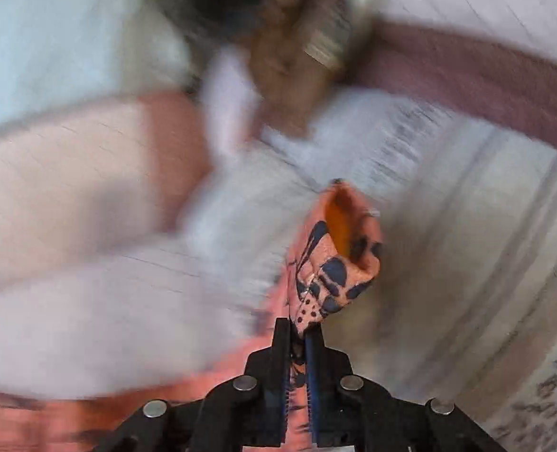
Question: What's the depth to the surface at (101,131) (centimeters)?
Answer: 37.9 cm

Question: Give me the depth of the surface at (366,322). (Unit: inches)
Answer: 8.6 in

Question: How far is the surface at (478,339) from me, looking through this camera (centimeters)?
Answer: 15.5 cm

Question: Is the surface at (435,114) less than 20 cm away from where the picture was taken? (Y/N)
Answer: N

